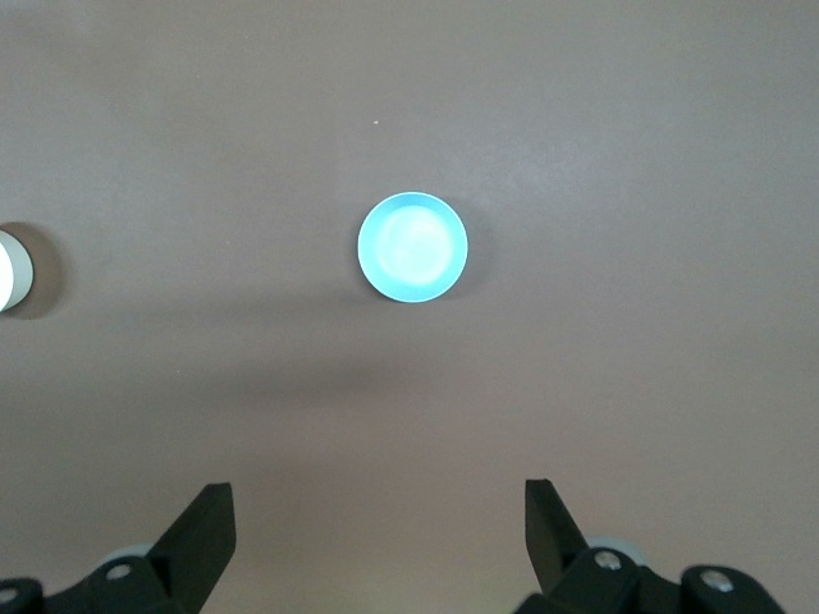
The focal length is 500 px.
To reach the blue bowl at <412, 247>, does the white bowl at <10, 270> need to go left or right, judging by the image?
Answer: right
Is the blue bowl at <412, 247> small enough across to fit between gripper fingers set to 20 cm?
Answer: yes
